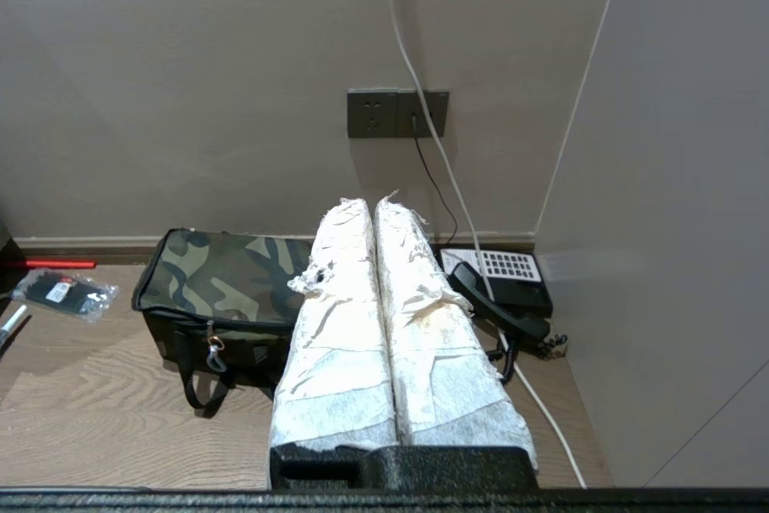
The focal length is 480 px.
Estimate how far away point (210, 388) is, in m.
0.868
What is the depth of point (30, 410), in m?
0.849
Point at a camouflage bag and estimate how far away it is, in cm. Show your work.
Position in the image: (216, 300)
Edges: (203, 408), (226, 233)
Span in the image = sqrt((226 - 203)^2 + (408 - 233)^2) = 177 px
Real span ≈ 31.3 cm
Distance from the camera = focal length * real span / span in the image = 480 * 31.3 / 177 = 84.9 cm
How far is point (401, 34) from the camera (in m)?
0.755
